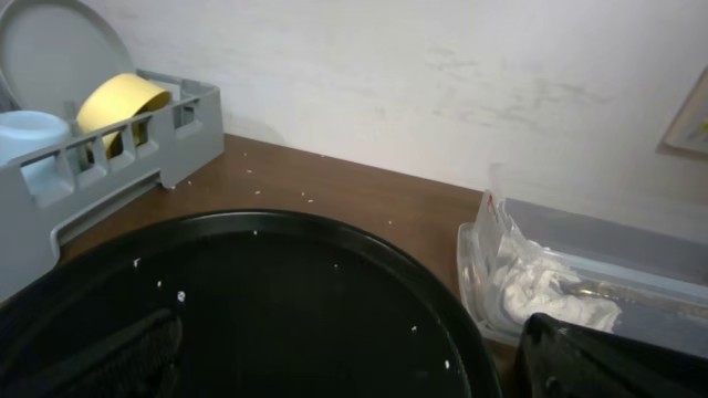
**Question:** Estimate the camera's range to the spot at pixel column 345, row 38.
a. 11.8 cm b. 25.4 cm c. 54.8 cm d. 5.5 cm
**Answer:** c

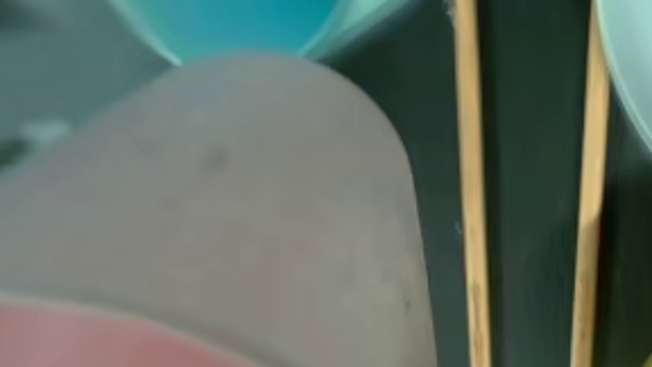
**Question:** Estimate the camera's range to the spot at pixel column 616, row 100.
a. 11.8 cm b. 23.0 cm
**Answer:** b

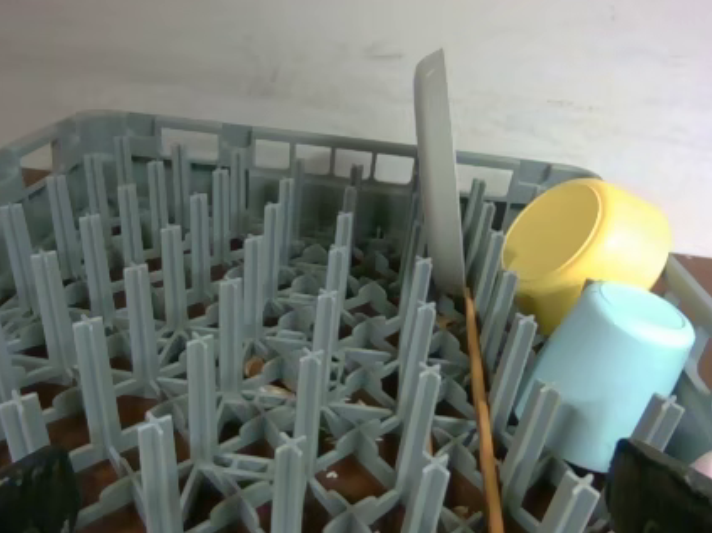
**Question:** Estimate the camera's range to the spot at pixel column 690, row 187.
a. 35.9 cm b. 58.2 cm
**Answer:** b

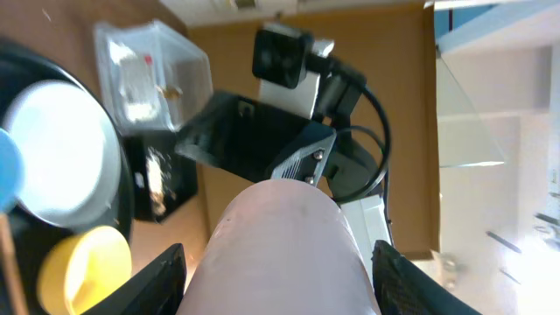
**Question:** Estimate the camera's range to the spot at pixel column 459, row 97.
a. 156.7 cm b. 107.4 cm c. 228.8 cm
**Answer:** c

